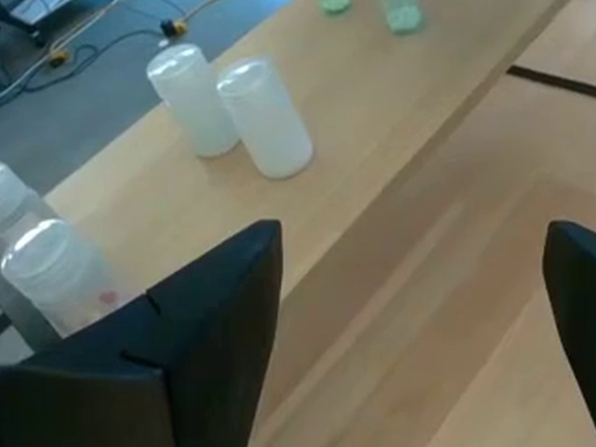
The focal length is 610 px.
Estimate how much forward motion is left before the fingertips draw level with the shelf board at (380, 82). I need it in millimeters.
Roughly 264 millimeters.

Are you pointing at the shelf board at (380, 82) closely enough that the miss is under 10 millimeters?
no

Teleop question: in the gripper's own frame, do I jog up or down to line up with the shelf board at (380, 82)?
Down.

